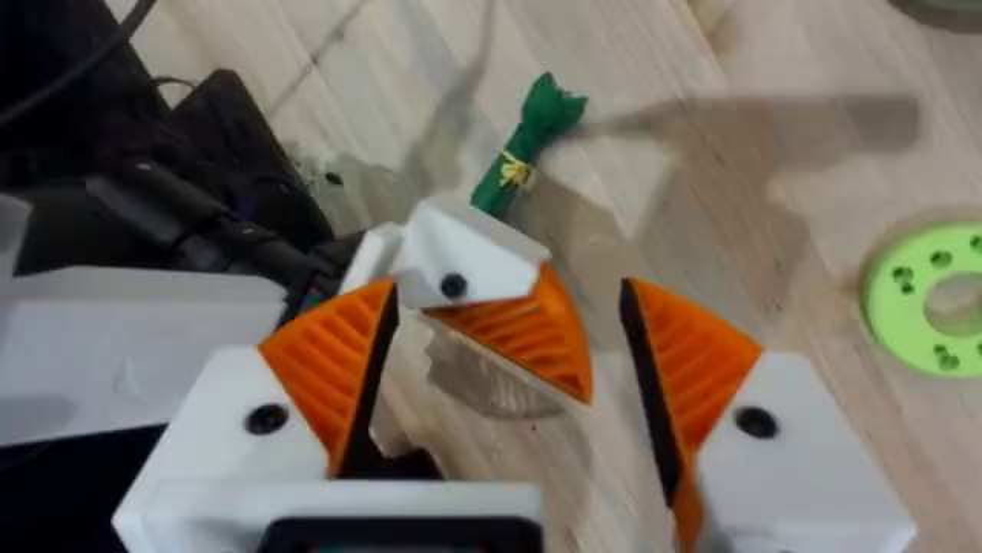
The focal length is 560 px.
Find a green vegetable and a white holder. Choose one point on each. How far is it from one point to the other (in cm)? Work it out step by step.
Green vegetable: at (522, 143), depth ≈ 35.0 cm
White holder: at (458, 254), depth ≈ 20.2 cm
Difference in the image plane ≈ 7.9 cm
Depth difference = 35.0 − 20.2 = 14.8 cm
Total distance = √(difference in the image plane² + depth difference²) = √(7.9² + 14.8²) = 16.8 cm
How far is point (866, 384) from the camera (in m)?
0.347
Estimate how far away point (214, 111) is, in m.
0.419
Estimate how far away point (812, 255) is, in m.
0.338
